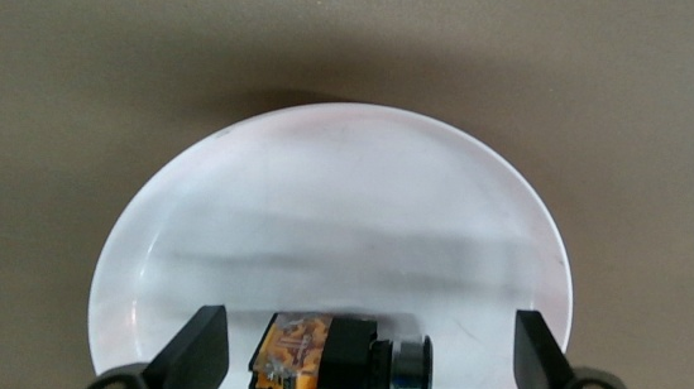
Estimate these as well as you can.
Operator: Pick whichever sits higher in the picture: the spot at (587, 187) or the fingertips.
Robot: The spot at (587, 187)
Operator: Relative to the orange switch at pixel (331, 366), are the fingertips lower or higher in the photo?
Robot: Higher
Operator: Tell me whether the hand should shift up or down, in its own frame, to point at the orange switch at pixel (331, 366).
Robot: Down
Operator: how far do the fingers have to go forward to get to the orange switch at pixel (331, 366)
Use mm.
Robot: 12 millimeters
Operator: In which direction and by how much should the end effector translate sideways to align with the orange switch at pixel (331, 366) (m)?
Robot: Left 0.017 meters
